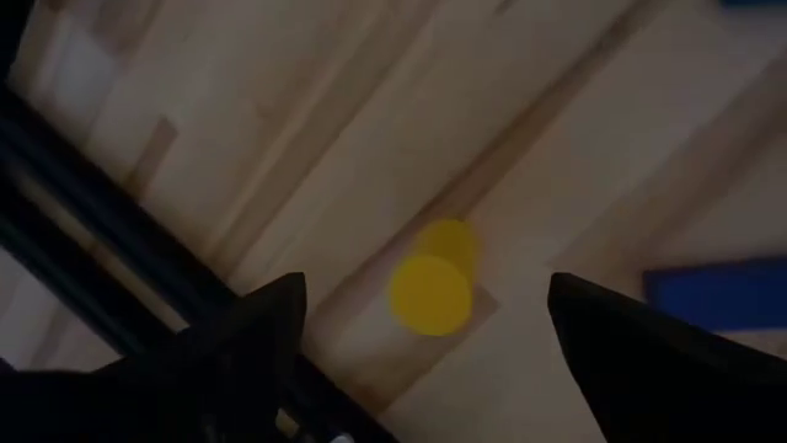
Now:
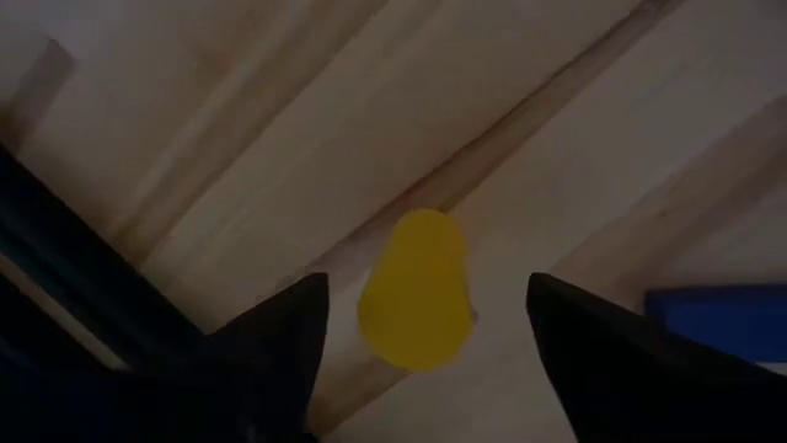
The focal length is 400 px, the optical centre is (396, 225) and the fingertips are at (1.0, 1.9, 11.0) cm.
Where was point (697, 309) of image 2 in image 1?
[687, 285]
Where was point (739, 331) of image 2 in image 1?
[728, 303]
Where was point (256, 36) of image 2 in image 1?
[303, 95]
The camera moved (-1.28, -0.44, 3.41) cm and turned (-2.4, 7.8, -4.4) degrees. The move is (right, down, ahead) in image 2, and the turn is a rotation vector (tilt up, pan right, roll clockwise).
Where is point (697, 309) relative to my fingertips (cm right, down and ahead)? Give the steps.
In image 1: (687, 285)
Lens distortion: small
With the camera's turn undone = (687, 285) rotated by (2.4, -7.8, 4.4) degrees = (605, 282)
Parallax in x = 605 - 697 = -92 px
Pixels from centre = 605 - 396 = 209 px
Depth = (focal length * move right - pixels from centre * move ahead) / parallax = (400 * (-1.28) - 209 * 3.41) / (-92) = (-512 - 712.69) / (-92) = -1224.69 / (-92) = 13.3 cm
Right of the camera ≈ 10.2 cm
Down from the camera ≈ 2.8 cm
From the fingertips = (right, down, depth) - fingertips = (10.2, 2.8, 13.3) - (1.0, 1.9, 11.0) = (9.2, 0.9, 2.3) cm
Would the fingertips close on that exact spot? no
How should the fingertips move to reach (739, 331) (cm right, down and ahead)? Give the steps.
In image 1: (728, 303)
Lens distortion: small
With the camera's turn undone = (728, 303) rotated by (2.4, -7.8, 4.4) degrees = (637, 300)
Parallax in x = 637 - 739 = -102 px
Pixels from centre = 637 - 396 = 241 px
Depth = (focal length * move right - pixels from centre * move ahead) / parallax = (400 * (-1.28) - 241 * 3.41) / (-102) = (-512 - 821.81) / (-102) = -1333.81 / (-102) = 13.1 cm
Right of the camera ≈ 11.4 cm
Down from the camera ≈ 3.5 cm
From the fingertips = (right, down, depth) - fingertips = (11.4, 3.5, 13.1) - (1.0, 1.9, 11.0) = (10.4, 1.6, 2.1) cm
Would the fingertips close on that exact spot? no
